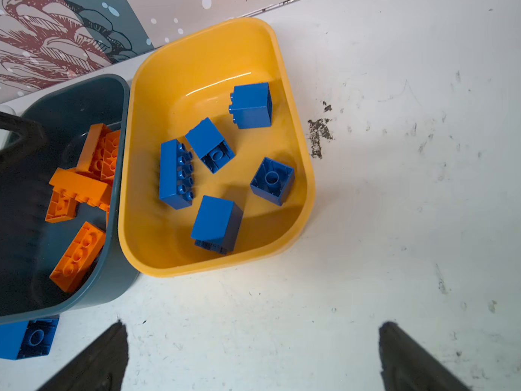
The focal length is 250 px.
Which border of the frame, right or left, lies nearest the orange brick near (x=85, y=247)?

left

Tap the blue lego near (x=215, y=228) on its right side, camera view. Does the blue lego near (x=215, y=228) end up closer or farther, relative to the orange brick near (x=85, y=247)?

closer

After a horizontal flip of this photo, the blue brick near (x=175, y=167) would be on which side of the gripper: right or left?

right

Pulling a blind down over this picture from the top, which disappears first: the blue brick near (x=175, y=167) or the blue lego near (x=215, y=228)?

the blue brick

